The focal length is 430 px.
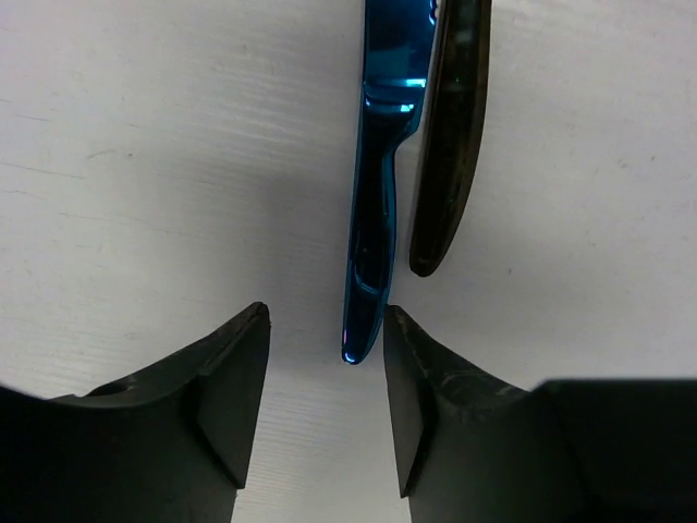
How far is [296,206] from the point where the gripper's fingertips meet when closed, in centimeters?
3.9

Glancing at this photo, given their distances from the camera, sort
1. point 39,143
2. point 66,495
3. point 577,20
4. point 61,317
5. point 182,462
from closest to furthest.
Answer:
point 66,495, point 182,462, point 577,20, point 39,143, point 61,317

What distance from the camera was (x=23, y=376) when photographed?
20.7 cm

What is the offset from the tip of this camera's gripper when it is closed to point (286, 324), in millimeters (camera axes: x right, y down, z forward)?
(-17, 8, 32)

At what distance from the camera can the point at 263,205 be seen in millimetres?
153

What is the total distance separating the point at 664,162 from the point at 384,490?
0.691ft

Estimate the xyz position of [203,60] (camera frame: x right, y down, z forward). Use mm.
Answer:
(-42, -62, 128)

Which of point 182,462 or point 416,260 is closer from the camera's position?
point 182,462

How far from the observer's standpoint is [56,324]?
0.188 meters

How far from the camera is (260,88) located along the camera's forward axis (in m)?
0.132

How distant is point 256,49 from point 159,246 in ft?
0.268

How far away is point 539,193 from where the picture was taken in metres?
0.146

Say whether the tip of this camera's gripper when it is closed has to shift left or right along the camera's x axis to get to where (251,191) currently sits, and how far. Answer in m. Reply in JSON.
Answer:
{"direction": "left", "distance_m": 0.026}

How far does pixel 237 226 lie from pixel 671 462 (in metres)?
0.144

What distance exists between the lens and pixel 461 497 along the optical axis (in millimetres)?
62

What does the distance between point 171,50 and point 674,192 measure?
170mm

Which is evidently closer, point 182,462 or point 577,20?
point 182,462

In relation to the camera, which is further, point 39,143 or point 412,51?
point 39,143

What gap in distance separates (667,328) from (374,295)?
0.400ft

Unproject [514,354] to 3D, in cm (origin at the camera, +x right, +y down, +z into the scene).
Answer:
(7.6, 3.9, 18.5)

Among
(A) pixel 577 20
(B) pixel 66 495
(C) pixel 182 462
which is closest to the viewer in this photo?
(B) pixel 66 495

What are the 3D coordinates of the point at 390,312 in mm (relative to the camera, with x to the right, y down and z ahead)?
(15, 14, 132)

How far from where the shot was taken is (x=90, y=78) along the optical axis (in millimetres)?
133

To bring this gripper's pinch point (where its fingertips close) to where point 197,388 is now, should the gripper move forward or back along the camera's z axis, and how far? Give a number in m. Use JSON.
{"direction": "back", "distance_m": 0.070}

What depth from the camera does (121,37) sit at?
0.126m

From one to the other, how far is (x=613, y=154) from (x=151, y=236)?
0.539 ft

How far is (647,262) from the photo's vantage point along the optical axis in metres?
0.158
